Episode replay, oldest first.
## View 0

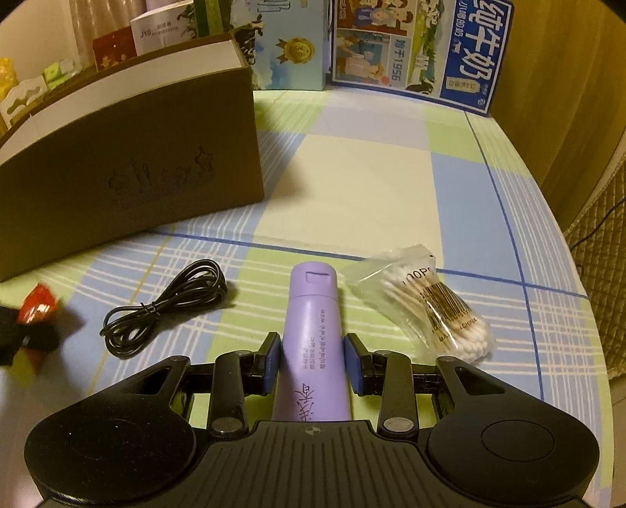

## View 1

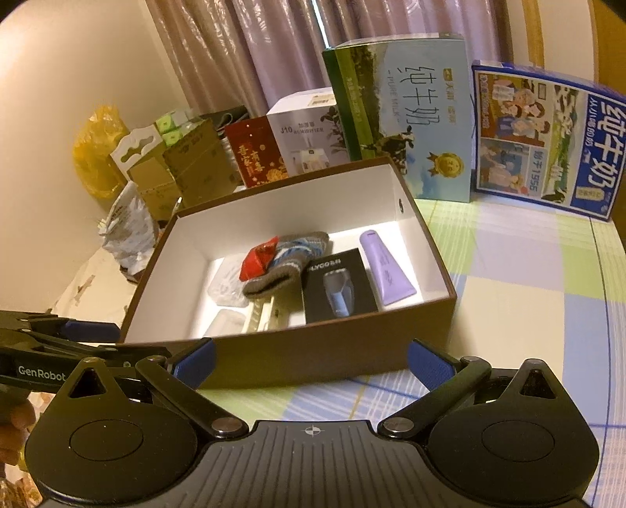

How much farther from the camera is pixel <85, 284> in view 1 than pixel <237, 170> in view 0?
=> 96.0 cm
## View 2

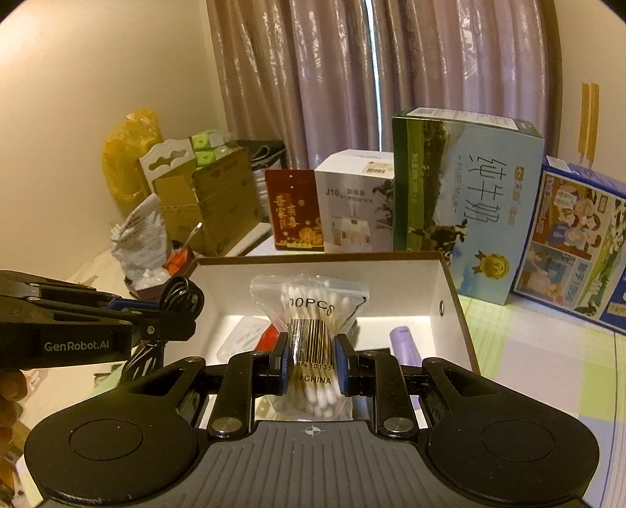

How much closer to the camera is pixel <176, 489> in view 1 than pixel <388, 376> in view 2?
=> 4.5 cm
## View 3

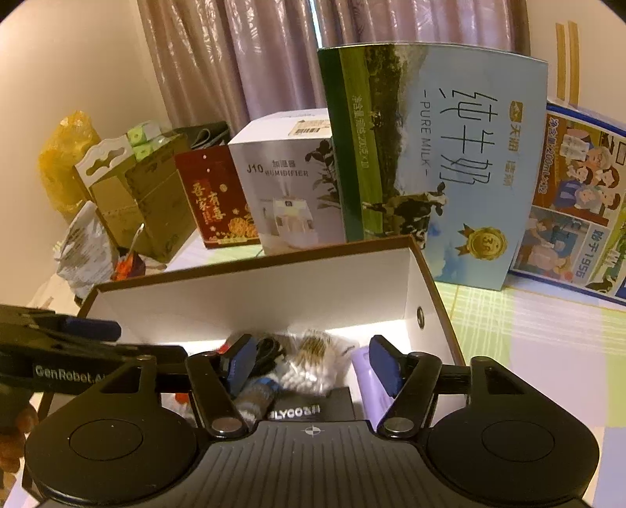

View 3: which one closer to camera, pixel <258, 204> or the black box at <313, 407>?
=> the black box at <313, 407>
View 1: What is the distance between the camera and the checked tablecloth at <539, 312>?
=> 27.2 cm
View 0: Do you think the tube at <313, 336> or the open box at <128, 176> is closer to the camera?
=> the tube
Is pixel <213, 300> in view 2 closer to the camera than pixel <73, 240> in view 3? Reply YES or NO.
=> YES
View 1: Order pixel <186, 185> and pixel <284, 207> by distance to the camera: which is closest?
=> pixel <284, 207>
